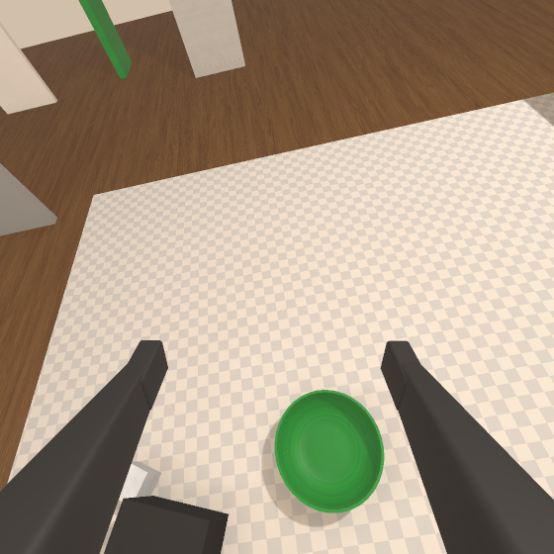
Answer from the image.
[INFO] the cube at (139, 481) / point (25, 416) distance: 1.11 meters
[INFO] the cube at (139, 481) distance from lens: 0.36 meters
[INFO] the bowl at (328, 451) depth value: 0.38 meters
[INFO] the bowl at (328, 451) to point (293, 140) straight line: 1.73 meters
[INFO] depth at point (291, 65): 2.30 meters
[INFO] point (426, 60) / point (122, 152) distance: 2.08 meters
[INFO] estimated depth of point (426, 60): 2.04 meters
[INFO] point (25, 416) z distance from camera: 1.13 meters
